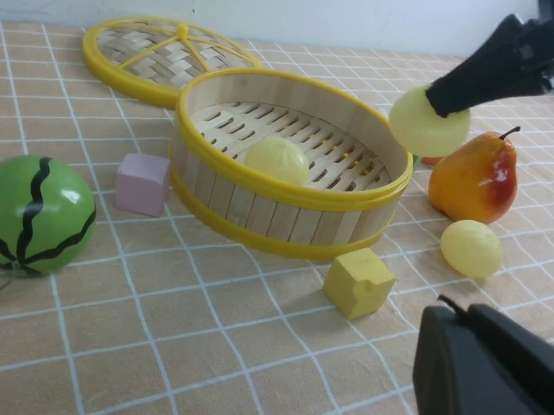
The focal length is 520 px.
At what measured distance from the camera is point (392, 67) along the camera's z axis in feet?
2.911

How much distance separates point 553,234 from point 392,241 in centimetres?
21.0

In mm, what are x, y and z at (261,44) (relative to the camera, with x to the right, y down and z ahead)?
(-25, -253, 811)

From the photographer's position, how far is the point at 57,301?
0.331 metres

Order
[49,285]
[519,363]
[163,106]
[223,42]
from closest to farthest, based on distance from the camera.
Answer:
1. [519,363]
2. [49,285]
3. [163,106]
4. [223,42]

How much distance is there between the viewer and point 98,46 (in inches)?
23.28

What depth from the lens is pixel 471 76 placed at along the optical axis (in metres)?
0.365

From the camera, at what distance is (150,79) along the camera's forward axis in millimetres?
565

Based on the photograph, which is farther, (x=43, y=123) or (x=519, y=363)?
(x=43, y=123)

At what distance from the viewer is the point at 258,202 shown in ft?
1.314

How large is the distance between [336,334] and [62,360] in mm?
184

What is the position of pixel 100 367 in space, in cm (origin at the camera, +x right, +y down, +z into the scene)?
(-10.4, 9.5, 30.4)

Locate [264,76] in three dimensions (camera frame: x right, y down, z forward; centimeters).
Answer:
(-1.3, -13.9, 55.5)

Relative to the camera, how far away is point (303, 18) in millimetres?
834

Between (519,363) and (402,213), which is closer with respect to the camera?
(519,363)

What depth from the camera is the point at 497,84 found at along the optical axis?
1.170 ft

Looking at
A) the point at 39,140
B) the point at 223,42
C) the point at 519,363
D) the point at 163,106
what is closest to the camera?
the point at 519,363

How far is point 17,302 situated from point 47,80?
30.3 centimetres

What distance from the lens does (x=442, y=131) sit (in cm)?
39.7

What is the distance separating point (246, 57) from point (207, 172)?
1.015ft

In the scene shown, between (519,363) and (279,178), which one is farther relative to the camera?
(279,178)

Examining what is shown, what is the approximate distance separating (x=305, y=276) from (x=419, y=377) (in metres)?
0.300

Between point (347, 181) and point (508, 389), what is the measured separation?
0.413 metres
